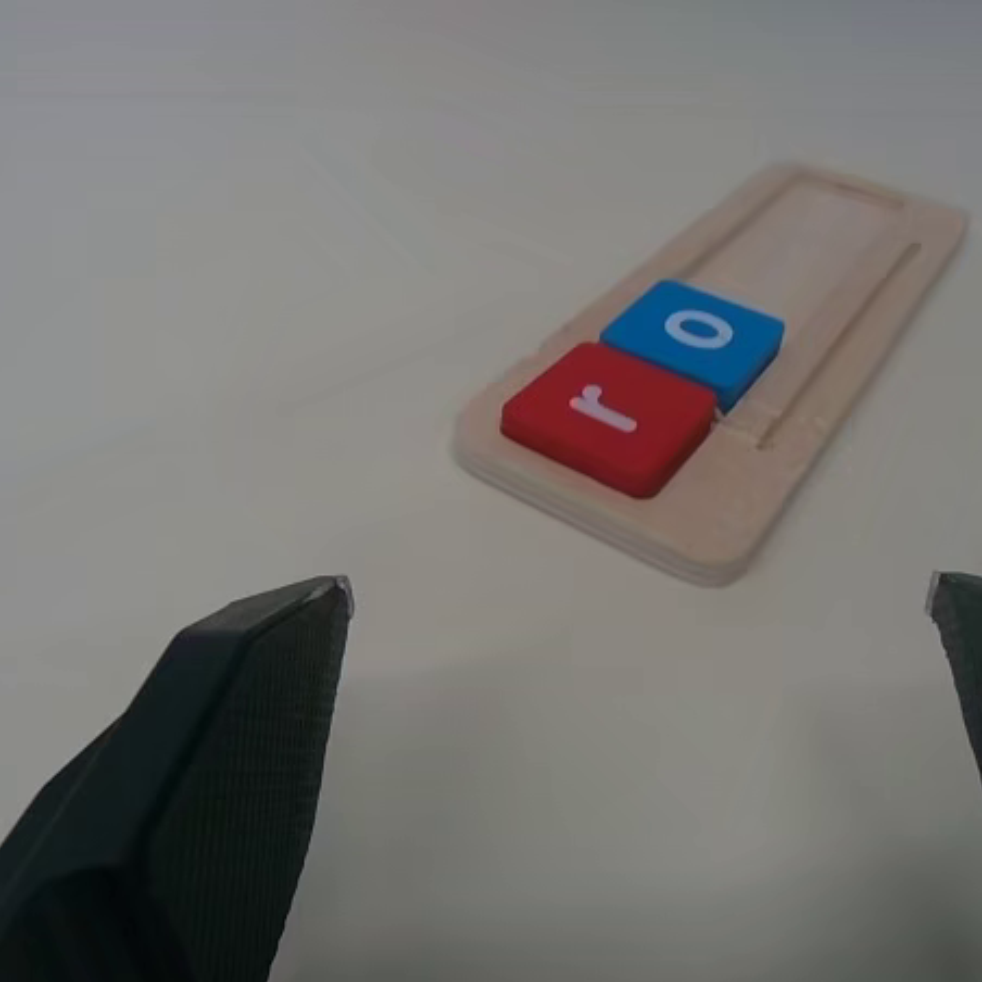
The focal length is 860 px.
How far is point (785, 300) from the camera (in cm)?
21.1
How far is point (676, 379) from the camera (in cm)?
17.1
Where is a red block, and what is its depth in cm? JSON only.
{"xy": [605, 411], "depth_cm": 16.3}
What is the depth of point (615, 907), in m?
0.109
